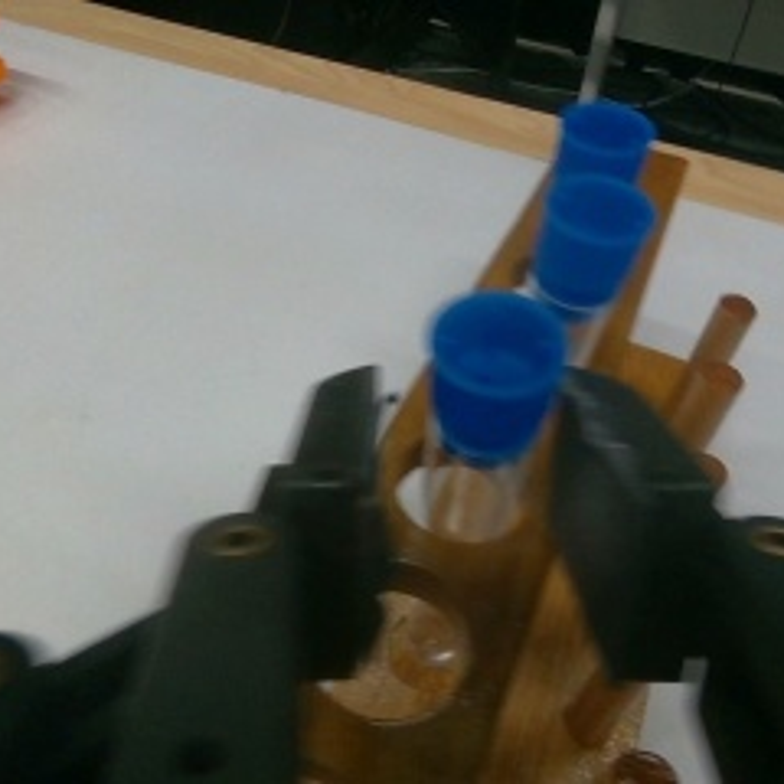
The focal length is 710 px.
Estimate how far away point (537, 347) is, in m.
0.075
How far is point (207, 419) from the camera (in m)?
0.236
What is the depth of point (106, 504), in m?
0.212
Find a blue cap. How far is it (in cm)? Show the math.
Pixel: (498, 334)
Endpoints: (499, 292), (499, 462)
Size in pixels = 462 - 292 = 170 px
Real size ~ 1.9 cm
Depth = focal length * real size / size in pixels = 710 * 1.9 / 170 = 7.9 cm
